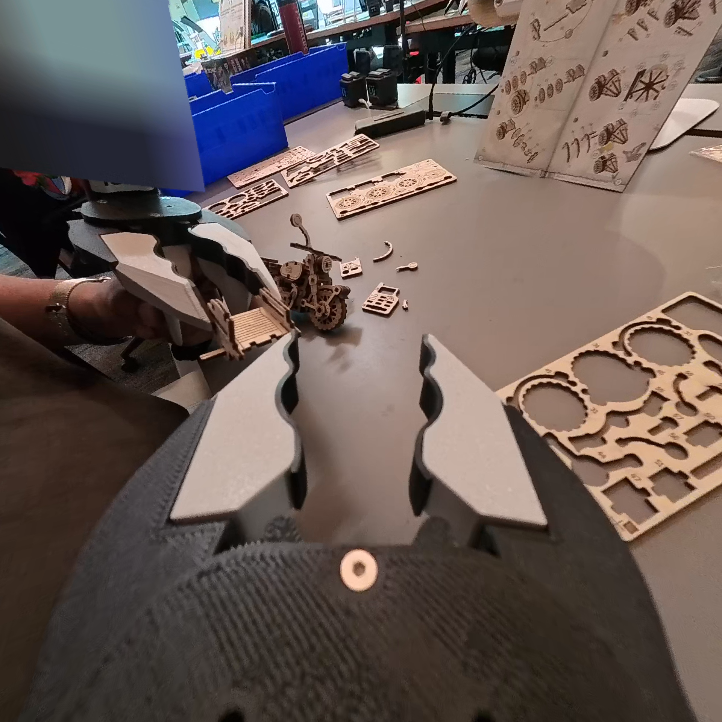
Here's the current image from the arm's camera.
In this image, which is closer: the emptied punch-out sheet seen at column 633, row 410 or the part-built wooden motorcycle seen at column 312, row 285? -> the emptied punch-out sheet
How far are the sub-assembly seen at column 256, row 326 and the emptied punch-out sheet seen at column 633, row 410 from each other? -> 21.4 cm
Tell me whether the sub-assembly seen at column 256, row 326 is closer to the camera than the surface at column 601, row 373. (Y/N) -> Y
What's the distance from my viewpoint to the surface at column 675, row 595? -> 12.4 cm
Guess how far the surface at column 307, row 277 is from the lens. -> 26.2 cm
I want to know how far the surface at column 324, row 138 is from the camera. -> 64.5 cm
Of the surface at column 491, row 232 and the surface at column 46, row 627, which is a longer way from the camera? -> the surface at column 491, row 232
What's the camera depth reading for the surface at column 594, row 440? -> 16.6 cm
